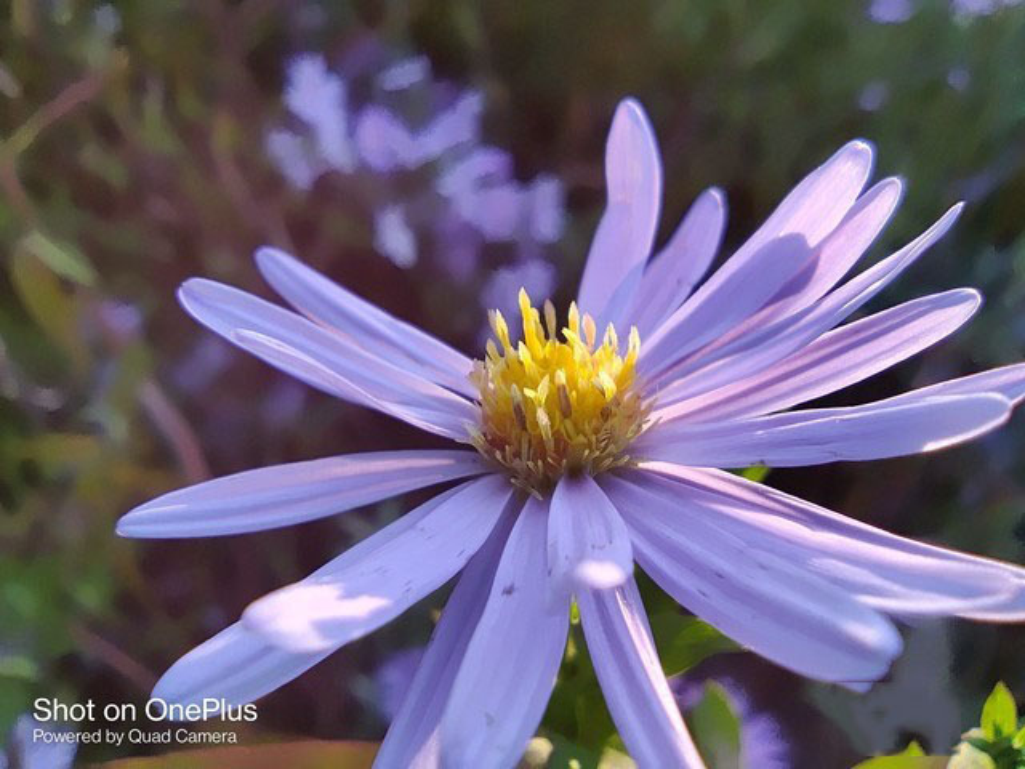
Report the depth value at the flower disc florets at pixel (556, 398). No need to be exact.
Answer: Roughly 6 cm
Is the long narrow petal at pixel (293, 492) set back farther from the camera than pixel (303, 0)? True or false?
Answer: False
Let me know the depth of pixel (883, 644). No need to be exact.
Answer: Roughly 5 cm
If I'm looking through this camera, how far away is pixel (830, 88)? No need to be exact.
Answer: Roughly 8 cm
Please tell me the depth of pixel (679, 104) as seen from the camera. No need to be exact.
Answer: Roughly 8 cm
